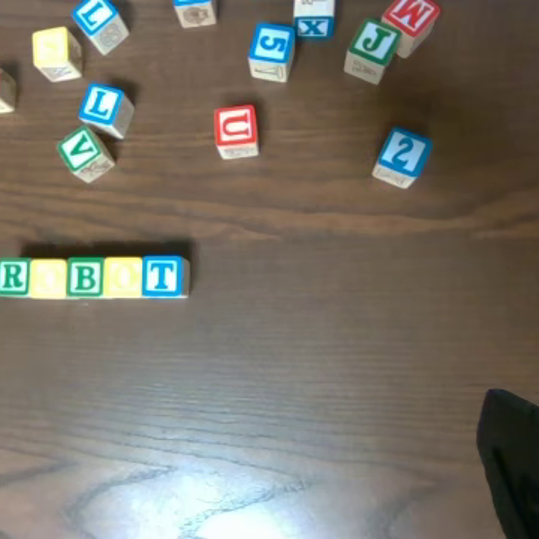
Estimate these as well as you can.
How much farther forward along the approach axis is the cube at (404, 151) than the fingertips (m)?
About 0.27 metres
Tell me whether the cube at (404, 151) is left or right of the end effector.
Right
